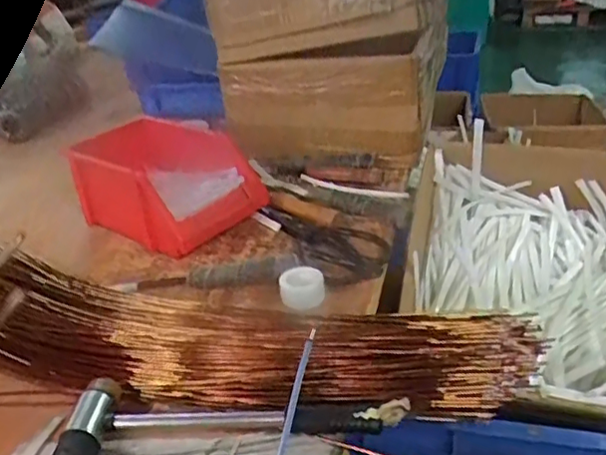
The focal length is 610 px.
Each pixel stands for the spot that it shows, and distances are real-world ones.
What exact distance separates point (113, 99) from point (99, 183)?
51.0 cm

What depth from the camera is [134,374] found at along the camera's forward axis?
0.565 meters

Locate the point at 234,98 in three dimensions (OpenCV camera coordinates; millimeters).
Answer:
(-101, -191, 899)

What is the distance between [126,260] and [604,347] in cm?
60.7

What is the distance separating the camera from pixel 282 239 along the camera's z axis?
2.532ft

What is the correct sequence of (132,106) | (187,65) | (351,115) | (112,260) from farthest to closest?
(132,106) → (187,65) → (351,115) → (112,260)

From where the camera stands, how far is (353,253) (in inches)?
28.21

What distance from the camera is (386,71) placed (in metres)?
0.779

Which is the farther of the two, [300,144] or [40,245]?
[300,144]

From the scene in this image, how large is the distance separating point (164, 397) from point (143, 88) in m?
0.781

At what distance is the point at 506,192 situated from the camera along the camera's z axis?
2.761ft

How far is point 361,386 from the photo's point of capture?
0.521m

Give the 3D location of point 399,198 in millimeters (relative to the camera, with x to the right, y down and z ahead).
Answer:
(132, -40, 834)

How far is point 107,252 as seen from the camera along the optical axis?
789mm

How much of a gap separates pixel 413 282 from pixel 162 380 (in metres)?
0.321

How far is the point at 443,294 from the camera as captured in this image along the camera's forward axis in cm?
84.7

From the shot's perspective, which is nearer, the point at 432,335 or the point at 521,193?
the point at 432,335

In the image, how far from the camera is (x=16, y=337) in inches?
24.37

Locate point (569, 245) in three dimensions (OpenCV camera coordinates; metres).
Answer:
(0.366, 0.025, 0.835)

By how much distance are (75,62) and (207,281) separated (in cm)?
73.4

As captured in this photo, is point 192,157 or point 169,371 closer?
point 169,371

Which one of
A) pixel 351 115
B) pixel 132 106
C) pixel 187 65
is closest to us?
pixel 351 115

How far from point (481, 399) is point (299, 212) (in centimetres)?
35.8
